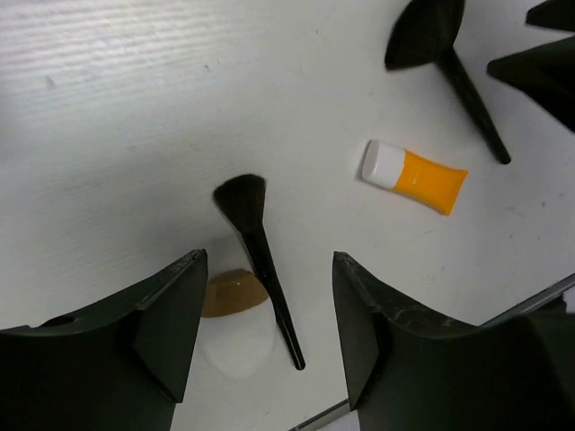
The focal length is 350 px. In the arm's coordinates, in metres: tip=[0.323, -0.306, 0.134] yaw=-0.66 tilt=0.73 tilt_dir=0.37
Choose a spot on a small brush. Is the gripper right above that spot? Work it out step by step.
Small brush: pixel (259, 254)
Where the gripper would land: (206, 201)
Error right in the image ~ 0.037 m
Error up in the image ~ -0.042 m
Image right, in the arm's axes = (cos(yaw), sin(yaw)) = (cos(-0.66), sin(-0.66)) = (0.790, -0.613)
Image up, in the arm's axes = (-sin(yaw), cos(yaw)) = (0.613, 0.790)
Move = error right * image right + error up * image up = 0.037 * (0.790, -0.613) + (-0.042) * (0.613, 0.790) = (0.003, -0.056) m
Target = tip + move = (0.323, -0.306) + (0.003, -0.056) = (0.326, -0.362) m
Distance to move = sqrt(0.003**2 + (-0.056)**2) = 0.056 m
Lined up (within 0.02 m)? 0.056 >= 0.02, so no
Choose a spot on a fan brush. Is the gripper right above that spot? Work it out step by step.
Fan brush: pixel (429, 36)
Where the gripper would land: (206, 201)
Error right in the image ~ 0.172 m
Error up in the image ~ 0.119 m
Image right, in the arm's axes = (cos(yaw), sin(yaw)) = (cos(-0.66), sin(-0.66)) = (0.790, -0.613)
Image up, in the arm's axes = (-sin(yaw), cos(yaw)) = (0.613, 0.790)
Move = error right * image right + error up * image up = 0.172 * (0.790, -0.613) + 0.119 * (0.613, 0.790) = (0.209, -0.011) m
Target = tip + move = (0.323, -0.306) + (0.209, -0.011) = (0.532, -0.317) m
Distance to move = sqrt(0.209**2 + (-0.011)**2) = 0.209 m
Lined up (within 0.02 m)? 0.209 >= 0.02, so no
